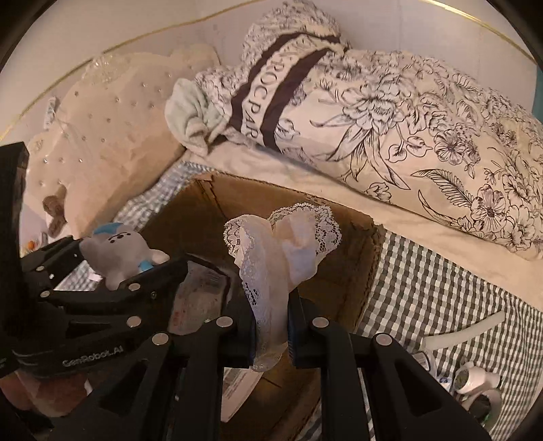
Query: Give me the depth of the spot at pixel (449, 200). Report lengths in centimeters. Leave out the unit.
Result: 26.3
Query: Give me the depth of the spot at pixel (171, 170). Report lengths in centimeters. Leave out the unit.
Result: 53.8
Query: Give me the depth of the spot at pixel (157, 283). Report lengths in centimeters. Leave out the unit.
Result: 10.8
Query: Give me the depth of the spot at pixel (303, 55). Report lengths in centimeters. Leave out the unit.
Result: 32.4
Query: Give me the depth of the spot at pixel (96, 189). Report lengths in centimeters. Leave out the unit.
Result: 39.8
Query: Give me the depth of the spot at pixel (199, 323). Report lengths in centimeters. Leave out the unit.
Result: 23.8
